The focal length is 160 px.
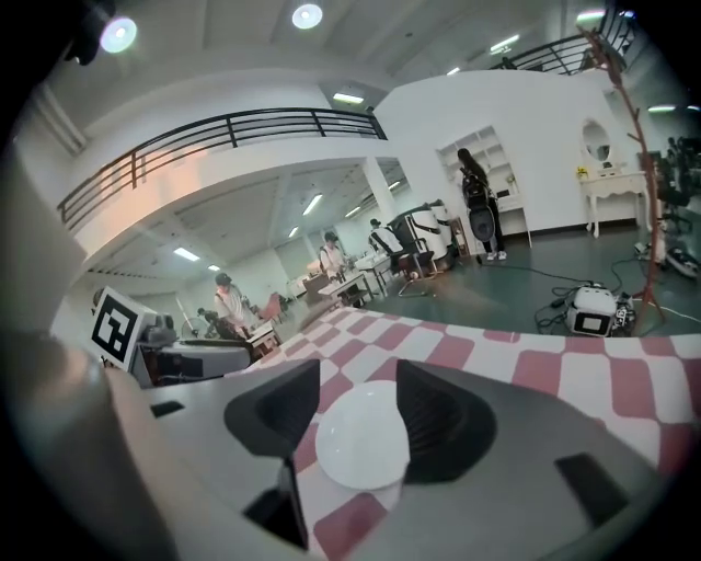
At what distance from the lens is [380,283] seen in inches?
108.96

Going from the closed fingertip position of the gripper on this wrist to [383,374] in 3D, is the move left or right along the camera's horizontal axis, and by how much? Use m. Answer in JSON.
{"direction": "right", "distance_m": 0.055}

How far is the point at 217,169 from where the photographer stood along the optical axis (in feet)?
4.76

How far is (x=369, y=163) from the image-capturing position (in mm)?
2740

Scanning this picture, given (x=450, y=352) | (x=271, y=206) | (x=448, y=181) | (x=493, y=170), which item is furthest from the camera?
(x=271, y=206)

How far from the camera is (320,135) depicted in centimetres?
240.3

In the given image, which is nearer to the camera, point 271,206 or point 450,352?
point 450,352

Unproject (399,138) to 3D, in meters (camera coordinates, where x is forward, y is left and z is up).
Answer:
(2.833, -0.898, 3.013)

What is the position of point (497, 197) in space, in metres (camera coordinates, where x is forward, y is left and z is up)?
(2.089, -2.344, 1.370)

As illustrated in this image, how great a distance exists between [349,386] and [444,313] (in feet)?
5.03

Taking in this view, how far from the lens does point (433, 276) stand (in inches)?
92.02

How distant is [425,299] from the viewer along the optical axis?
1927 mm

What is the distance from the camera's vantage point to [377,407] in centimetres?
20.6

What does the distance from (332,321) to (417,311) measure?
1.43 m

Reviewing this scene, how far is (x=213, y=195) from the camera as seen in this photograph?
191.6 cm

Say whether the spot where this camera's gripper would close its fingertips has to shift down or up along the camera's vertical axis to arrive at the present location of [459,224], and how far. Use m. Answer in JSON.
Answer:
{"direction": "up", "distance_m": 0.975}

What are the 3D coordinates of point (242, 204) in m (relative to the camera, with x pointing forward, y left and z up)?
(2.653, 2.205, 1.458)

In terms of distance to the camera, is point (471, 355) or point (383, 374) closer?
point (471, 355)

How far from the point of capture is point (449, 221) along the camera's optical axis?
2.71 m

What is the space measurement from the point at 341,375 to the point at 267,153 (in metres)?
2.69

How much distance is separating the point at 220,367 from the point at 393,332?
13.15 inches

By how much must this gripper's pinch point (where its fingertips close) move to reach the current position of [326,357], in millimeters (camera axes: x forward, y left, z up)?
(275, 67, -139)

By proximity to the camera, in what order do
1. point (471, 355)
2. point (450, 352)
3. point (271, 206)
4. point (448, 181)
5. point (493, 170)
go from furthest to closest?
point (271, 206) → point (448, 181) → point (493, 170) → point (450, 352) → point (471, 355)

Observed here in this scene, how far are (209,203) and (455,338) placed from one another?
341.6 centimetres

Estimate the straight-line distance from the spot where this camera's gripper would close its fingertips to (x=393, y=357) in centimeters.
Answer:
22.8

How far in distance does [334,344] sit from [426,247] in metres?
2.15

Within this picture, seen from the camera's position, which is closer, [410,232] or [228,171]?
[228,171]
